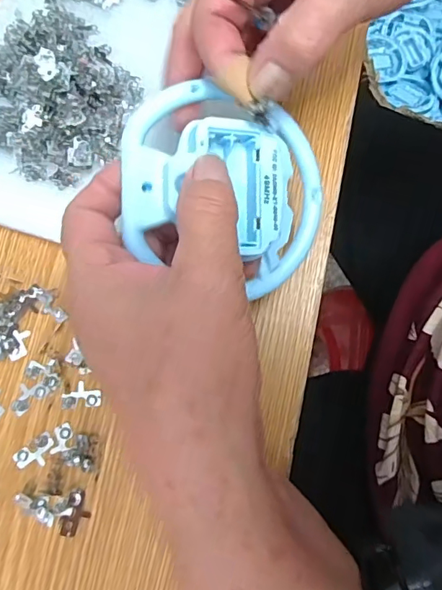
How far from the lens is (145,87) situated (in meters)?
0.285

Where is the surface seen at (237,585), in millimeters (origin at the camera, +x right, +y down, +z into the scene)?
(5, 90, 161)

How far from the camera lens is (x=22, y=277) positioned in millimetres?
276

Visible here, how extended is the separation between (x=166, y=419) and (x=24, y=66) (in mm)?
230

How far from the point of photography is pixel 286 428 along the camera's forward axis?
0.862 ft

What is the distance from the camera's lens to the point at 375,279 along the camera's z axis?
588 mm

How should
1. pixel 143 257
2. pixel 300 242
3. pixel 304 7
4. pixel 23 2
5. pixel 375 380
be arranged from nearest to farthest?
1. pixel 304 7
2. pixel 143 257
3. pixel 300 242
4. pixel 23 2
5. pixel 375 380

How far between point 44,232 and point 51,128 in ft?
0.196

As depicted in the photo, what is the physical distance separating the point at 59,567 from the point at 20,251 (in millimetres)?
166

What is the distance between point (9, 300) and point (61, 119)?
106mm

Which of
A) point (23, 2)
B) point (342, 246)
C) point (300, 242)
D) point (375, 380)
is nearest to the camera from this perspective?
point (300, 242)

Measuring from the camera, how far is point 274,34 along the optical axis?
0.182 m

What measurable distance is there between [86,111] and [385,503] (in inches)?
11.60

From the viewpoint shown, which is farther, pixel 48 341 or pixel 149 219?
pixel 48 341

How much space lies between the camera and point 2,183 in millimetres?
277

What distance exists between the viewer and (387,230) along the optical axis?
0.579 metres

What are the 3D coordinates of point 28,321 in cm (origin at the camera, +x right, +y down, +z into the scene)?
(-10.6, 1.3, 27.3)

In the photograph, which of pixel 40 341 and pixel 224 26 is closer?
pixel 224 26

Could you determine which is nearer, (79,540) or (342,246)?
(79,540)

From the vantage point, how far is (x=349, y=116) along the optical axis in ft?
0.958

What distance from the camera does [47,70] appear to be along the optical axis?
0.266m

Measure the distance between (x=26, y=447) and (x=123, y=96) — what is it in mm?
204

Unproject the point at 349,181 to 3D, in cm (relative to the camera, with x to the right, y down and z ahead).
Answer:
(15.9, -14.2, 57.8)
